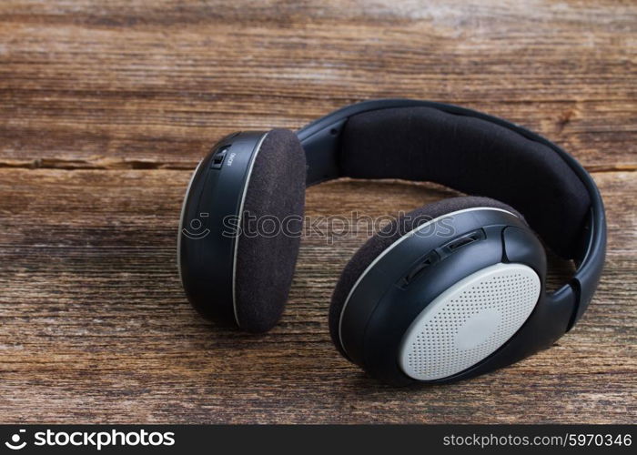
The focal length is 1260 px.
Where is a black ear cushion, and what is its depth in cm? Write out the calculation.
Position in the image: (269, 231)
Edges: (255, 331), (286, 129)
Apparent size = sqrt((286 - 255)^2 + (331 - 129)^2) = 204 px
True size ≈ 9.1 cm
Depth = focal length * true size / apparent size = 1260 * 9.1 / 204 = 56.2 cm
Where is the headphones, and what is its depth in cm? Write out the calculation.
Position in the image: (414, 259)
Edges: (181, 219), (603, 252)
Apparent size = sqrt((603 - 181)^2 + (252 - 219)^2) = 423 px
True size ≈ 18.3 cm
Depth = focal length * true size / apparent size = 1260 * 18.3 / 423 = 54.5 cm
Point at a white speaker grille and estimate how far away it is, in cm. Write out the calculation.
Position in the image: (470, 320)
Edges: (402, 369), (535, 273)
Apparent size = sqrt((535 - 402)^2 + (369 - 273)^2) = 164 px
True size ≈ 6.8 cm
Depth = focal length * true size / apparent size = 1260 * 6.8 / 164 = 52.2 cm
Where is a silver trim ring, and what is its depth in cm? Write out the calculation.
Position in the image: (239, 224)
Edges: (237, 324), (263, 135)
Apparent size = sqrt((263 - 237)^2 + (324 - 135)^2) = 191 px
True size ≈ 8.5 cm
Depth = focal length * true size / apparent size = 1260 * 8.5 / 191 = 56.1 cm
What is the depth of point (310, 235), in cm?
65.7
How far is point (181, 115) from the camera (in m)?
0.751
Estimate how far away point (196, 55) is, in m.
0.799
